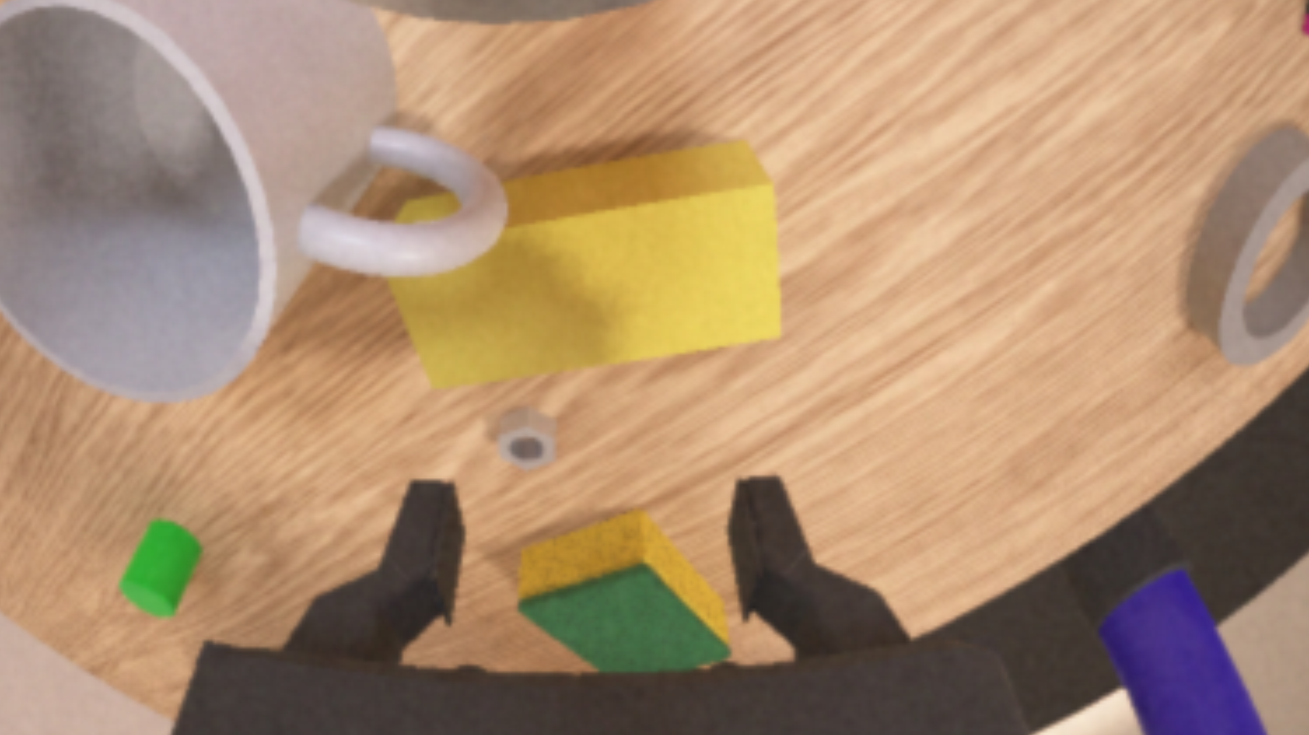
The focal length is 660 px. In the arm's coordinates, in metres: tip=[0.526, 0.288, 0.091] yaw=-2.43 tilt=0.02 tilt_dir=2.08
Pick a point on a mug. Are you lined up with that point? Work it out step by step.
Mug: pixel (152, 183)
Spot straight below the gripper: (594, 350)
Offset right in the picture: about -0.133 m
Offset up in the picture: about 0.046 m
Picture right, in the arm's axes = (cos(yaw), sin(yaw)) = (cos(-2.43), sin(-2.43)) = (-0.757, -0.653)
Picture up, in the arm's axes = (-sin(yaw), cos(yaw)) = (0.653, -0.757)
Move = offset right * picture right + offset up * picture up = -0.133 * (-0.757, -0.653) + 0.046 * (0.653, -0.757) = (0.131, 0.052) m
Goal = tip + move = (0.526, 0.288) + (0.131, 0.052) = (0.657, 0.340) m
Distance to move = sqrt(0.131^2 + 0.052^2) = 0.141 m
Lined up (within 0.02 m)? 0.141 >= 0.02, so no
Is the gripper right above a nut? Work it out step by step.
Nut: pixel (526, 449)
Spot straight below the gripper: (594, 350)
Offset right in the picture: about -0.026 m
Offset up in the picture: about -0.065 m
Picture right, in the arm's axes = (cos(yaw), sin(yaw)) = (cos(-2.43), sin(-2.43)) = (-0.757, -0.653)
Picture up, in the arm's axes = (-sin(yaw), cos(yaw)) = (0.653, -0.757)
Move = offset right * picture right + offset up * picture up = -0.026 * (-0.757, -0.653) + (-0.065) * (0.653, -0.757) = (-0.023, 0.066) m
Goal = tip + move = (0.526, 0.288) + (-0.023, 0.066) = (0.503, 0.354) m
Distance to move = sqrt((-0.023)^2 + 0.066^2) = 0.070 m
Lined up (within 0.02 m)? 0.070 >= 0.02, so no
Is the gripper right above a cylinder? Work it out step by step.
Cylinder: pixel (162, 568)
Spot straight below the gripper: (594, 350)
Offset right in the picture: about -0.210 m
Offset up in the picture: about -0.139 m
Picture right, in the arm's axes = (cos(yaw), sin(yaw)) = (cos(-2.43), sin(-2.43)) = (-0.757, -0.653)
Picture up, in the arm's axes = (-sin(yaw), cos(yaw)) = (0.653, -0.757)
Move = offset right * picture right + offset up * picture up = -0.210 * (-0.757, -0.653) + (-0.139) * (0.653, -0.757) = (0.068, 0.242) m
Goal = tip + move = (0.526, 0.288) + (0.068, 0.242) = (0.594, 0.530) m
Distance to move = sqrt(0.068^2 + 0.242^2) = 0.251 m
Lined up (within 0.02 m)? 0.251 >= 0.02, so no
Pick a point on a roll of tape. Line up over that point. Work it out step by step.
Roll of tape: pixel (1240, 239)
Spot straight below the gripper: (594, 350)
Offset right in the picture: about 0.246 m
Offset up in the picture: about 0.032 m
Picture right, in the arm's axes = (cos(yaw), sin(yaw)) = (cos(-2.43), sin(-2.43)) = (-0.757, -0.653)
Picture up, in the arm's axes = (-sin(yaw), cos(yaw)) = (0.653, -0.757)
Move = offset right * picture right + offset up * picture up = 0.246 * (-0.757, -0.653) + 0.032 * (0.653, -0.757) = (-0.165, -0.185) m
Goal = tip + move = (0.526, 0.288) + (-0.165, -0.185) = (0.361, 0.103) m
Distance to move = sqrt((-0.165)^2 + (-0.185)^2) = 0.248 m
Lined up to begin with (within 0.02 m)? 0.248 >= 0.02, so no
